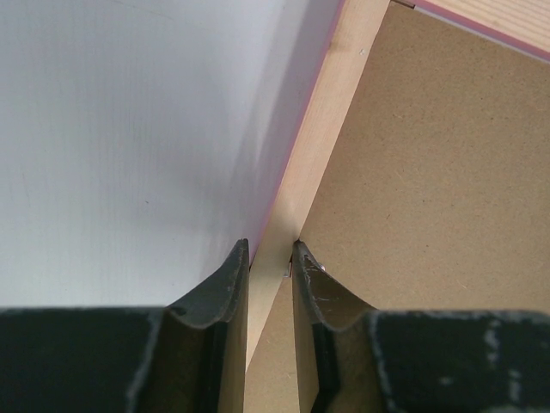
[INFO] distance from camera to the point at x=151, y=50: 5.0 inches
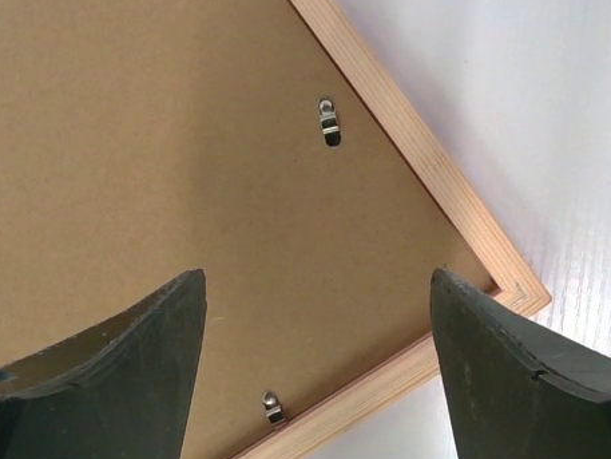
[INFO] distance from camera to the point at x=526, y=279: 9.2 inches
